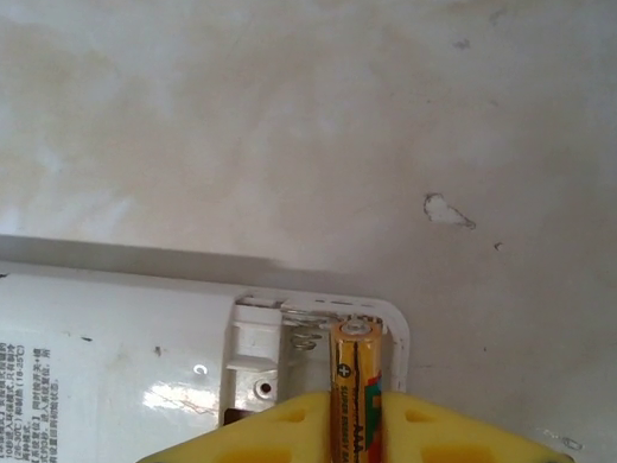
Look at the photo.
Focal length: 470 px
Rotate the picture so its left edge becomes the top. Is the held battery at pixel (356,354) now above or below the remote at pixel (106,359)?
Below
To put the remote at pixel (106,359) dead centre, is aiming the camera a bit more to the left the correct fix?
Yes
